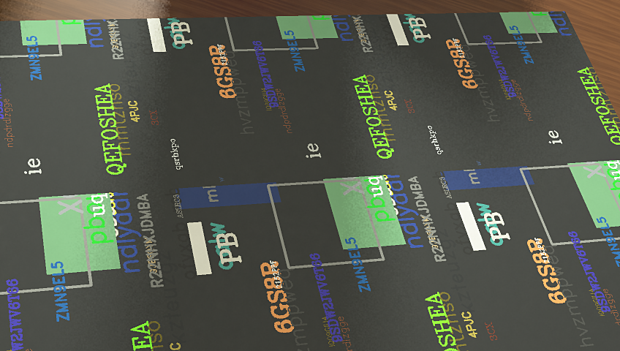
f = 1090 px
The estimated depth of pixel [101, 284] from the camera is 32.5 cm.
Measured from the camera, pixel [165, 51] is 38.8 cm away.
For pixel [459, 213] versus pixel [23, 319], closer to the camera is pixel [23, 319].
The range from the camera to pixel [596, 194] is 38.8 cm.
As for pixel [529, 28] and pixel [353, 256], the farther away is pixel [529, 28].
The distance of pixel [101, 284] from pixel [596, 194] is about 17.8 cm.
